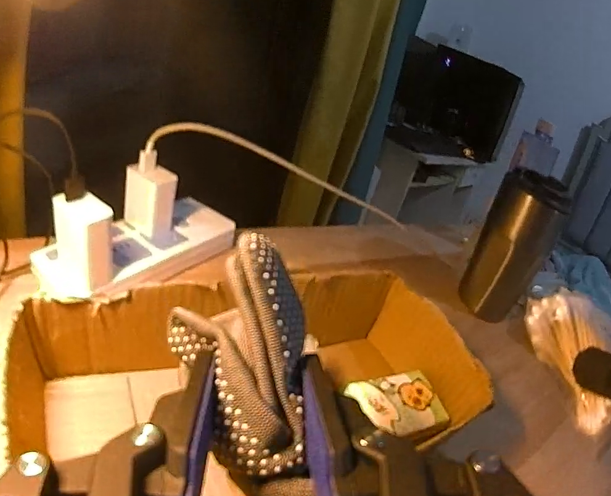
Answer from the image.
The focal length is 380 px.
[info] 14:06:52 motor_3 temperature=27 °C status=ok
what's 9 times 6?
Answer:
it's 54
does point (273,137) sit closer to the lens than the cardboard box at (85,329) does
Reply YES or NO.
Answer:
NO
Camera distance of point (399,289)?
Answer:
28.2 centimeters
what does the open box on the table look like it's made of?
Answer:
it looks like it's made of cardboard.
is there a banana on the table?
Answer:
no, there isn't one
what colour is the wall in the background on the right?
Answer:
the wall is a pale blue-grey.
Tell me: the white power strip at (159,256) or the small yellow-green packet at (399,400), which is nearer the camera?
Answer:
the small yellow-green packet
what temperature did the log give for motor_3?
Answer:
the log gave 27 °c for motor_3.
